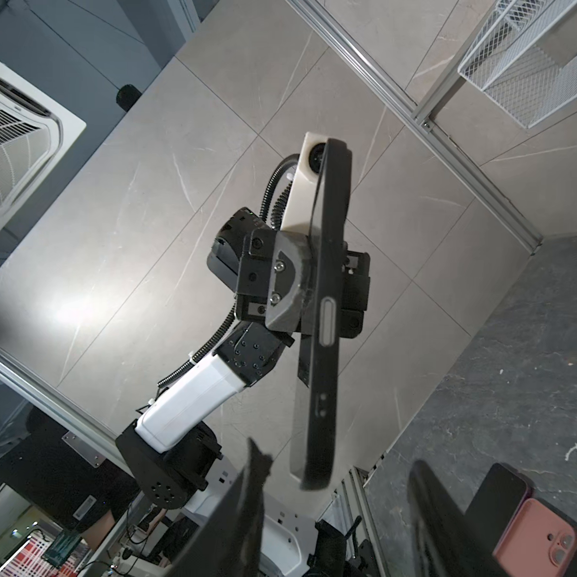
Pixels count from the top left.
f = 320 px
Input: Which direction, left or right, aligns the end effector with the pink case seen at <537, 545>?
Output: That's right.
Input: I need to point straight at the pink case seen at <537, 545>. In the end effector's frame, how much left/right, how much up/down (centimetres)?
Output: Go 24.1 centimetres right and 33.8 centimetres down.
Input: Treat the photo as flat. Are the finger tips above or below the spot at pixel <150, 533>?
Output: In the photo, the finger tips are above the spot at pixel <150, 533>.
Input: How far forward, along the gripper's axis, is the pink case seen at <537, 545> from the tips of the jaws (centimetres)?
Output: About 14.9 centimetres.
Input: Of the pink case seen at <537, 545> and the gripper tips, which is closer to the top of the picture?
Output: The gripper tips are nearer the top of the picture than the pink case seen at <537, 545>.
